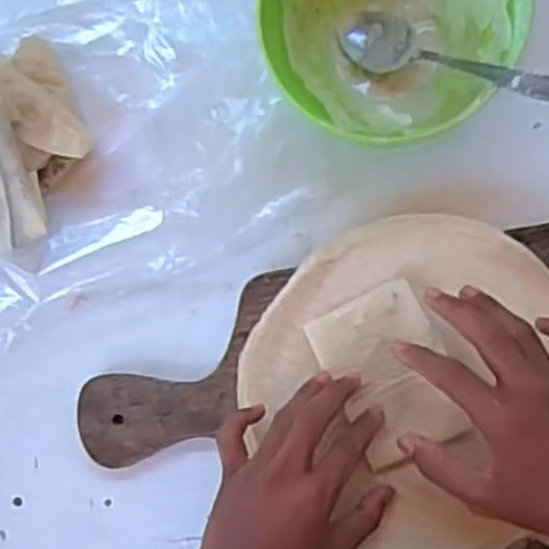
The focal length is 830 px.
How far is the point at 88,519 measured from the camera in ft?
1.842

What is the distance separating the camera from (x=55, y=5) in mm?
571

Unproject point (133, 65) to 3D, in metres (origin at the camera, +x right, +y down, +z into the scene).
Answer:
(-0.097, -0.142, 0.573)

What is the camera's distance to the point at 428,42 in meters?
0.551

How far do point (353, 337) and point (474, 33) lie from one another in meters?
0.202

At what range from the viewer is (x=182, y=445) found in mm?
565

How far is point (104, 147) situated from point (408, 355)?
0.833ft

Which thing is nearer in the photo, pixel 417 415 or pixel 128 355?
pixel 417 415

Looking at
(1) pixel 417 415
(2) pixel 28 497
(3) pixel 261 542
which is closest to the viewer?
(3) pixel 261 542

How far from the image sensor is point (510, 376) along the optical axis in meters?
0.460

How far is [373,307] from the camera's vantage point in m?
0.526

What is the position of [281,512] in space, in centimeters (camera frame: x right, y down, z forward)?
(0.4, 13.3, 45.9)

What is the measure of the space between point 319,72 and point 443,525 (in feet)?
0.986

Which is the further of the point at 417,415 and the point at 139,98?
the point at 139,98

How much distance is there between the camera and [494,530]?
1.715ft

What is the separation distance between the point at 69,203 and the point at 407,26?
0.251 meters

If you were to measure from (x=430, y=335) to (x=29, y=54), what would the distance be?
1.066 ft

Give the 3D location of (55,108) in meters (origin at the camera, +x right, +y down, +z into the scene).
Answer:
(-0.146, -0.110, 0.553)

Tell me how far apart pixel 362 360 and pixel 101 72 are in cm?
26.3

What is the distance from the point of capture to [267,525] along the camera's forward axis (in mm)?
457

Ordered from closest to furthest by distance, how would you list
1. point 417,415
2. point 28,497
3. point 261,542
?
point 261,542 < point 417,415 < point 28,497

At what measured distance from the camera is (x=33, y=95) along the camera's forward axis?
21.49 inches

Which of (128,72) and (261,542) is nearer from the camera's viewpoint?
(261,542)
